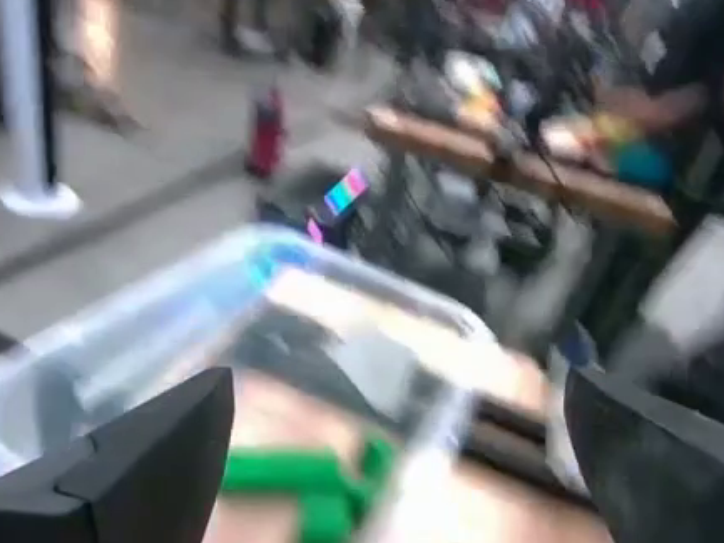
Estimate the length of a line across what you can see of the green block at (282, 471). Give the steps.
Real span ≈ 2.8 cm
Endpoints: (282, 450), (282, 492)
Apparent span = 492 − 450 = 42 px
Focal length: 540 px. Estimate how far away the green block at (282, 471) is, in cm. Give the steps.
Distance = focal length × real span ÷ apparent span = 540 × 2.8 ÷ 42 = 36.0 cm
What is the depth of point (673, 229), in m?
1.382
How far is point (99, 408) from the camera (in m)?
0.284
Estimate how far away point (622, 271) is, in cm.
149.8
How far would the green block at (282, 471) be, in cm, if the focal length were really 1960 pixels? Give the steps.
Distance = focal length × real span ÷ apparent span = 1960 × 2.8 ÷ 42 = 130.7 cm
